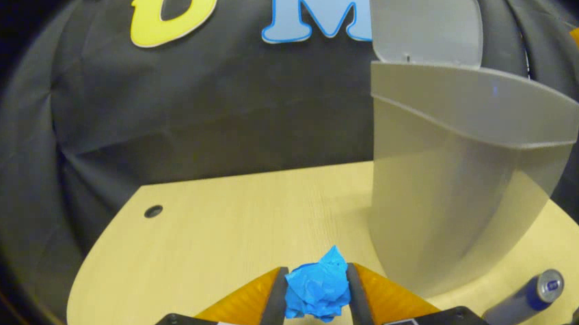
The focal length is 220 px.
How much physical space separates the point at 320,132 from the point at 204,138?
1.000ft

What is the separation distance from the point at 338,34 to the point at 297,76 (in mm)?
147

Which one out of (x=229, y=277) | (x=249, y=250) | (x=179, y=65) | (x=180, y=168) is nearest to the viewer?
(x=229, y=277)

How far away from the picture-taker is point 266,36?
0.40m

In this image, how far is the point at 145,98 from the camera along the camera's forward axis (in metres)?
0.49

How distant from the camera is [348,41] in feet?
1.33

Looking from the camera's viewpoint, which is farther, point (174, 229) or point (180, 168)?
point (180, 168)

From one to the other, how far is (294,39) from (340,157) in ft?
1.15

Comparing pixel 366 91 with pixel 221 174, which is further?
pixel 221 174

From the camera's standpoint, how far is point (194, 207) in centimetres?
48.0

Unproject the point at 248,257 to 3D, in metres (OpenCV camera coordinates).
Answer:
(-0.071, 0.175, 0.326)

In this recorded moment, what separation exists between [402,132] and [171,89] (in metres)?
0.54

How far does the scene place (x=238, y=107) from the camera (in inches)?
19.81

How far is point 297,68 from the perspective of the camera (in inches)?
17.51

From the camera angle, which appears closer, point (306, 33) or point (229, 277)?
point (229, 277)

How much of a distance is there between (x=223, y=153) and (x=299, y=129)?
21.6cm

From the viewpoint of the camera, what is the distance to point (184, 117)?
523 mm

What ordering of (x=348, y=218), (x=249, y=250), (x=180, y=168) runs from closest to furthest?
(x=249, y=250) < (x=348, y=218) < (x=180, y=168)

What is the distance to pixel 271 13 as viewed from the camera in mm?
385

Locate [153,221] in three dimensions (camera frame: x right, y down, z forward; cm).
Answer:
(-34.0, 15.8, 44.8)

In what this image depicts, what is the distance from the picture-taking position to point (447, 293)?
190 millimetres

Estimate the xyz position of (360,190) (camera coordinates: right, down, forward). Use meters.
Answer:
(0.156, 0.071, 0.459)

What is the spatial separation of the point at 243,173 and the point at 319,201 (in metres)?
0.25
